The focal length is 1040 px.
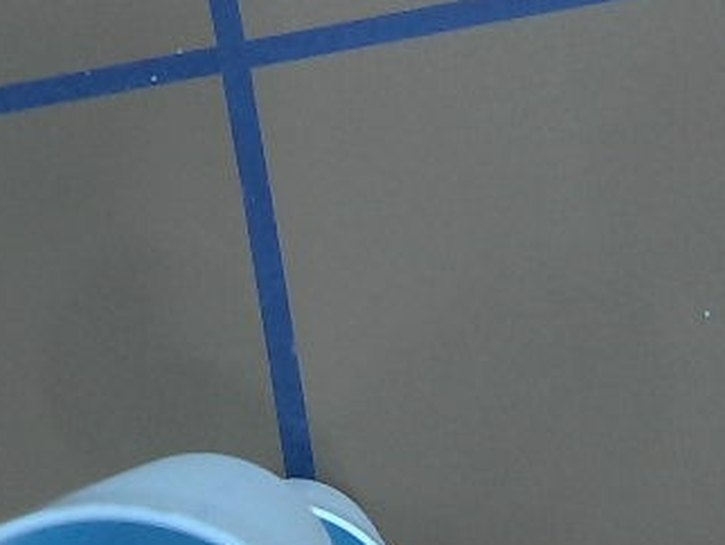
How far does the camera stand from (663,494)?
0.357m

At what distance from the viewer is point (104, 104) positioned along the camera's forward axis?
1.166 feet

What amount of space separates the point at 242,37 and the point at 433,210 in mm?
89

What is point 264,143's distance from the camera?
1.166 feet

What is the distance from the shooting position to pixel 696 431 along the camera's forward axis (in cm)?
35.6

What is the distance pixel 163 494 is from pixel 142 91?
203 mm

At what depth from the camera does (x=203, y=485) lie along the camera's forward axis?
197 mm

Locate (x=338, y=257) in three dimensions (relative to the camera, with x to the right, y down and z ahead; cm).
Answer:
(-0.8, -0.5, 35.6)

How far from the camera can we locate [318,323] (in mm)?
356

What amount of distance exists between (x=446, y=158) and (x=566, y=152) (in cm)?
4.0

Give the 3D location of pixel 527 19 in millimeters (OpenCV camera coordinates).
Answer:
(56, -87, 354)

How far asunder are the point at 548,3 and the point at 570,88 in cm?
3.0

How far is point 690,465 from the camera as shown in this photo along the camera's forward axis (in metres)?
0.357

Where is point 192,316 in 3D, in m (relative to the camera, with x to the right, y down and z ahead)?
(-0.058, 0.015, 0.356)

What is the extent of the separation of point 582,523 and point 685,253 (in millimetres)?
95

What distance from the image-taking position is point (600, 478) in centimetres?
35.7

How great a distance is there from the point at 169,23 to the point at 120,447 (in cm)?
14.8

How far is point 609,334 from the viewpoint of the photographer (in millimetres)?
356
